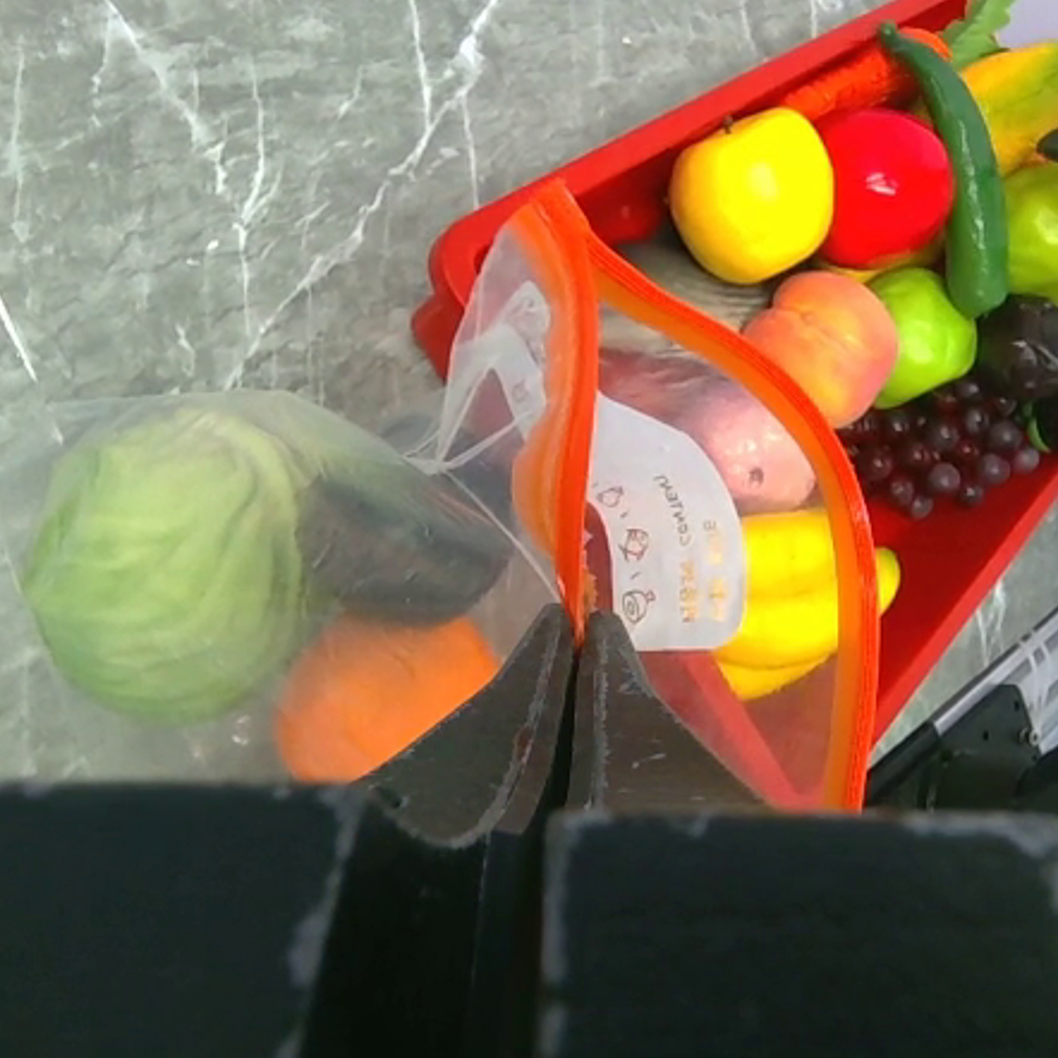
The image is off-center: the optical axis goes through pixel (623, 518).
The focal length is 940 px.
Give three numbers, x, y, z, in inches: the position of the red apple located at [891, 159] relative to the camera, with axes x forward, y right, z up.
(17.6, 5.1, 6.8)
